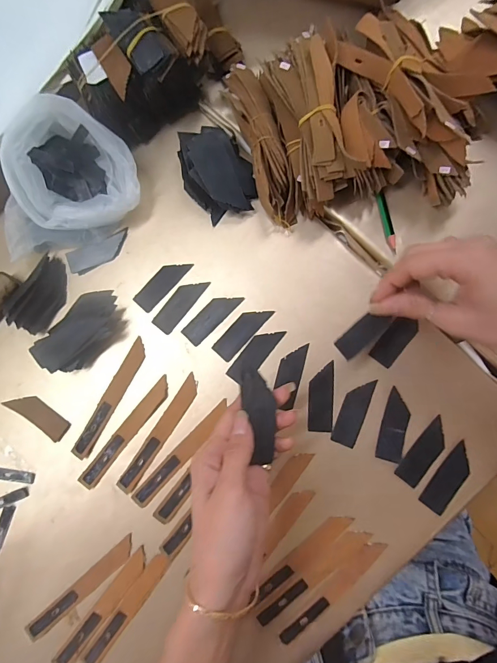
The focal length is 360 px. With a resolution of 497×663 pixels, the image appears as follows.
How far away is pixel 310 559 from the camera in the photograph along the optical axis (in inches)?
12.61

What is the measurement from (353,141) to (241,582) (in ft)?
1.139

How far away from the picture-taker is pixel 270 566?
31.9 cm

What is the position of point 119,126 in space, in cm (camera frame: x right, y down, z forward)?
(-12.2, -19.4, 33.7)

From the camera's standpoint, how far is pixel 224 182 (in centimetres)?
33.6

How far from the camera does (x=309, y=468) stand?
331 millimetres

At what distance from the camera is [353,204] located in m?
0.348

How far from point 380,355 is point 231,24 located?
1.209 ft

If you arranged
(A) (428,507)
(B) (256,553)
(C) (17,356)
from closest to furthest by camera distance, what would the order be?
(B) (256,553) < (A) (428,507) < (C) (17,356)

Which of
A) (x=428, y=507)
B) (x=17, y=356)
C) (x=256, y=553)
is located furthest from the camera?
(x=17, y=356)

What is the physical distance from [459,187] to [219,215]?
22.0cm

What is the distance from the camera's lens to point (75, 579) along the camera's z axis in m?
0.341

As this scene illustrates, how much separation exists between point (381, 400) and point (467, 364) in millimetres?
86

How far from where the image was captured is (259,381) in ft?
0.928

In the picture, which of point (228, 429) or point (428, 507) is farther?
point (428, 507)

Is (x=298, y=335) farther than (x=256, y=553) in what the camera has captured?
Yes

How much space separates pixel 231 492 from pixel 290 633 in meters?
0.191

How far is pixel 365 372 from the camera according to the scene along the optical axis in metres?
0.333

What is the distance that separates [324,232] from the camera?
13.88 inches

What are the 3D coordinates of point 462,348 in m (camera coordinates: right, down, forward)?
(0.198, 0.016, 0.331)

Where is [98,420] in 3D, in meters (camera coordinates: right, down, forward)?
(-0.147, 0.087, 0.349)

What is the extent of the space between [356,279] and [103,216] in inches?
9.72

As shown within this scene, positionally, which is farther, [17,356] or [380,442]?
[17,356]
